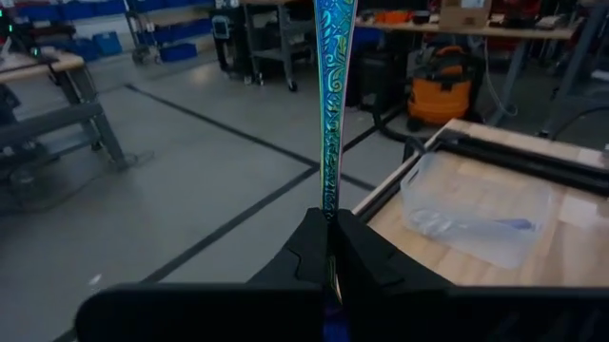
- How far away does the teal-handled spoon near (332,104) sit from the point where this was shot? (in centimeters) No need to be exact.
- 10cm.
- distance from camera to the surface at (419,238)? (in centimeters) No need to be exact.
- 50cm.
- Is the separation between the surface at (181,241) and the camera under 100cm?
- No.
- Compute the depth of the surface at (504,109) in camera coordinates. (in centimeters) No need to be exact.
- 257cm.
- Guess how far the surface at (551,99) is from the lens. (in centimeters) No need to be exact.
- 285cm.
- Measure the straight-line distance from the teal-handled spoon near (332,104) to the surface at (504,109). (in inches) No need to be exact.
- 119in.
